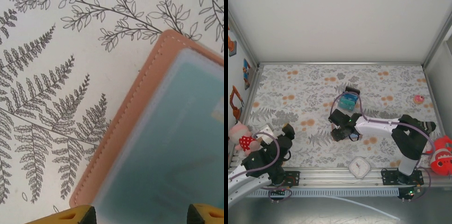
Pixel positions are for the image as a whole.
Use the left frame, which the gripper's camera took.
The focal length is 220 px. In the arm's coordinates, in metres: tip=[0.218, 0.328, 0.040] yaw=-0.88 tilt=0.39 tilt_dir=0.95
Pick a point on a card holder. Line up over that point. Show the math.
Card holder: at (185, 152)
Where the gripper would land: (145, 201)
Offset right in the image ≈ 0.020 m
Offset up in the image ≈ 0.025 m
Image right, in the arm's axes = (cos(yaw), sin(yaw)) = (cos(-0.88), sin(-0.88)) = (0.637, -0.771)
Image up, in the arm's axes = (-sin(yaw), cos(yaw)) = (0.771, 0.637)
Move = offset right × image right + offset up × image up = 0.020 × (0.637, -0.771) + 0.025 × (0.771, 0.637) = (0.032, 0.001) m
New position = tip + move = (0.218, 0.328) + (0.032, 0.001) = (0.250, 0.329) m
Length of the move = √(0.032² + 0.001²) = 0.032 m
Lined up before moving (within 0.02 m)? 0.032 ≥ 0.02, so no
